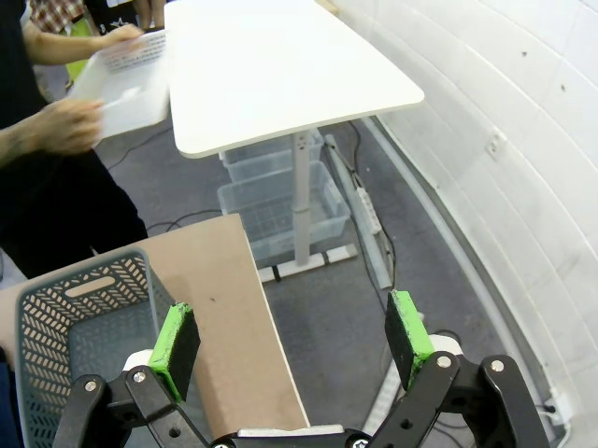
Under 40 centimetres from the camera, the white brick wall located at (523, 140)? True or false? false
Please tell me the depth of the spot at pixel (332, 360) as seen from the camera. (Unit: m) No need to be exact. approx. 1.28 metres
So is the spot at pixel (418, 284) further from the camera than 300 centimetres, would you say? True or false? false
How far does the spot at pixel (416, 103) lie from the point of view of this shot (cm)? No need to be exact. approx. 72 centimetres
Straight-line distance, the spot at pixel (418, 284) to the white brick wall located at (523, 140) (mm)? approx. 762 millimetres
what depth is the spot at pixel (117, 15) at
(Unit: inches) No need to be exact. approx. 71 inches
